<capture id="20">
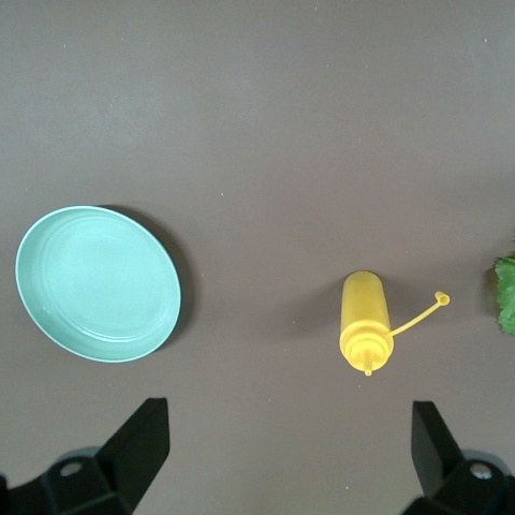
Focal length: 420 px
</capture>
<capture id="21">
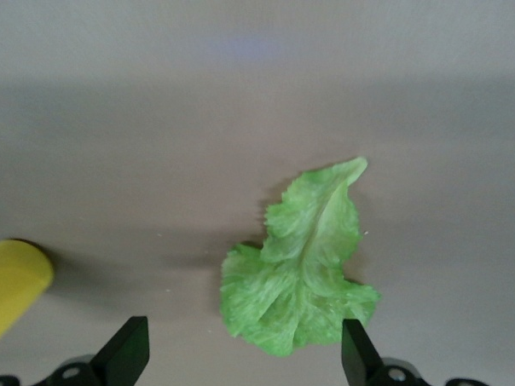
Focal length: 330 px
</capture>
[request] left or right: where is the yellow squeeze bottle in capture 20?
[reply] right
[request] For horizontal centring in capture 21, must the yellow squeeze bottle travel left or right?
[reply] right
